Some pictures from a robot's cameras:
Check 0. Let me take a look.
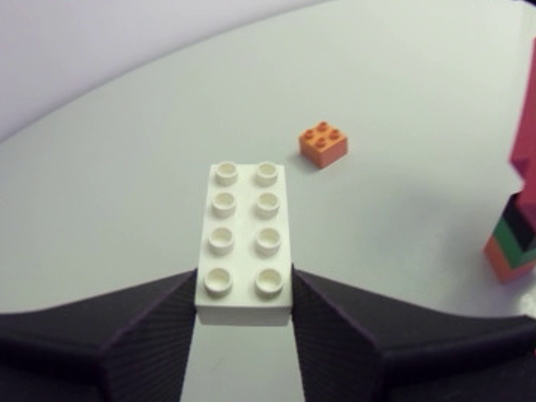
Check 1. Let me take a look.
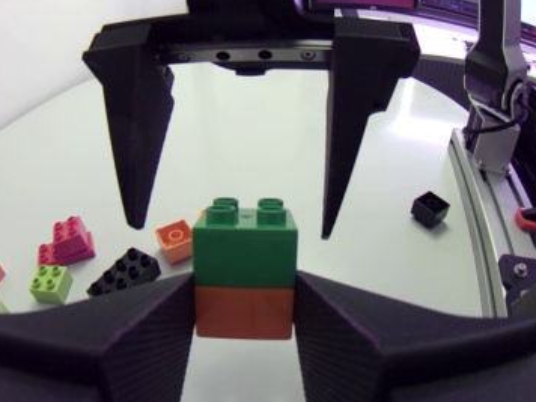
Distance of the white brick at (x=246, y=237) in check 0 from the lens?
Maybe 11.9 centimetres.
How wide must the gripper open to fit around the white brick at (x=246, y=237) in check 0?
I'd say 3.1 centimetres.
